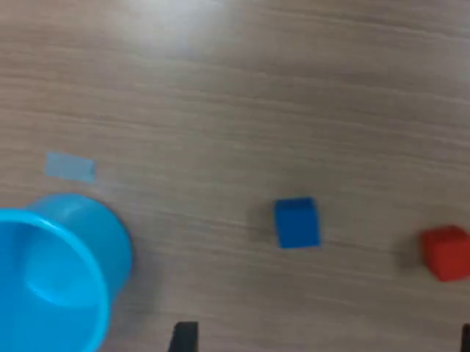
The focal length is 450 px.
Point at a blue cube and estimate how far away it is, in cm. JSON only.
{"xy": [297, 222], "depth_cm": 27.7}
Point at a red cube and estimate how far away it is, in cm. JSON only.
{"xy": [446, 253], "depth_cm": 27.7}
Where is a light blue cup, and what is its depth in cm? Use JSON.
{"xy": [51, 272], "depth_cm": 31.7}
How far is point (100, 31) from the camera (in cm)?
28.8
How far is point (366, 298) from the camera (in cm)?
31.4
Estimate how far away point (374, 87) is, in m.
0.285
